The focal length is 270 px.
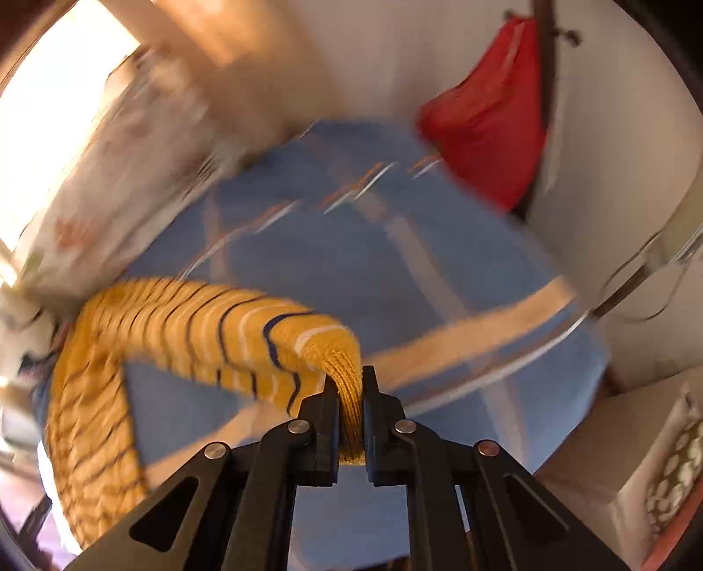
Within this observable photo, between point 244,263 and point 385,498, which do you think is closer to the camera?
point 385,498

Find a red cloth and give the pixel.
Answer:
(483,113)

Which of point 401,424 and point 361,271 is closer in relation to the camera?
point 401,424

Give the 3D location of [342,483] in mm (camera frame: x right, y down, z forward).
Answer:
(-4, 125, 156)

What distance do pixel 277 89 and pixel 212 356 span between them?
36.3cm

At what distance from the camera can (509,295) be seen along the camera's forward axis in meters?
0.18

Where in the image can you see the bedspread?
[395,245]

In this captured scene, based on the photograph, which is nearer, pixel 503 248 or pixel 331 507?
pixel 331 507

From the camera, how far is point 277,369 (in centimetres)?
15.0

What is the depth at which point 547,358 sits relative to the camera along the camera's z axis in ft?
0.51

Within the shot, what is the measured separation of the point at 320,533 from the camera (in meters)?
0.14

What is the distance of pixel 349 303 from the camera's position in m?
0.21

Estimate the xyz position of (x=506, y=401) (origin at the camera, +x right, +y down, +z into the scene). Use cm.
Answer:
(11.0, 6.8, 15.4)

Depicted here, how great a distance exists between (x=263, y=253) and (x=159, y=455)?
0.787ft

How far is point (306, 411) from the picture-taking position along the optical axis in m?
0.09

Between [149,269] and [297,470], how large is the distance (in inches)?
13.94

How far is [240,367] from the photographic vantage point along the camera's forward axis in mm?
162

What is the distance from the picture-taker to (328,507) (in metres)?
0.15

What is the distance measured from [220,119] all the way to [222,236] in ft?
0.65
